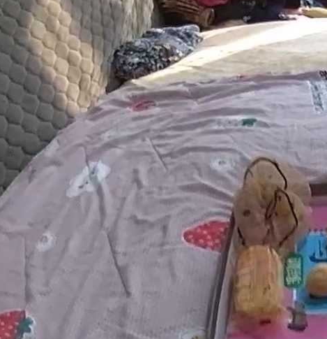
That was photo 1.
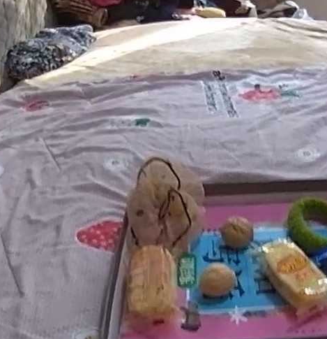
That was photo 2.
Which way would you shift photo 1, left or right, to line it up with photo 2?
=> left
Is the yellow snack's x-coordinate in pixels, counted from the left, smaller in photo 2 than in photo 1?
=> yes
